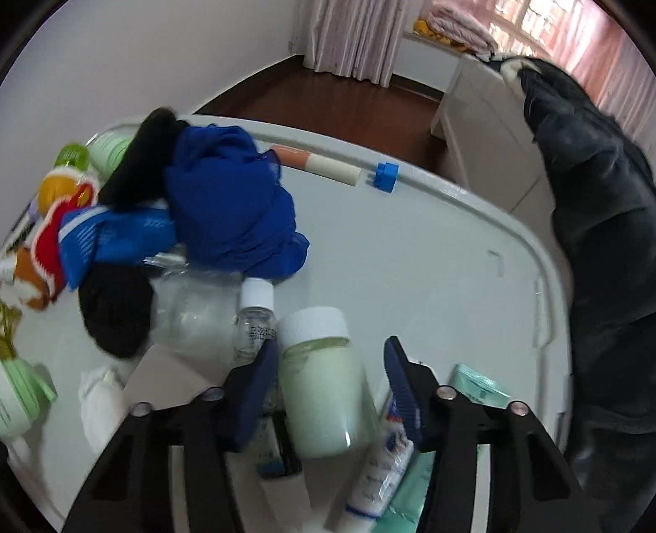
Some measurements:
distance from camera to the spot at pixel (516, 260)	203 mm
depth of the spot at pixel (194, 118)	223 mm
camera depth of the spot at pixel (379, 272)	166 mm
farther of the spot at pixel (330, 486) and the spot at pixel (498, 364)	the spot at pixel (498, 364)
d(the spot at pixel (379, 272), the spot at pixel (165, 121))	149 mm
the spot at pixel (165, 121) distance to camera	82 mm
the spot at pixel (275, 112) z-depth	971 mm
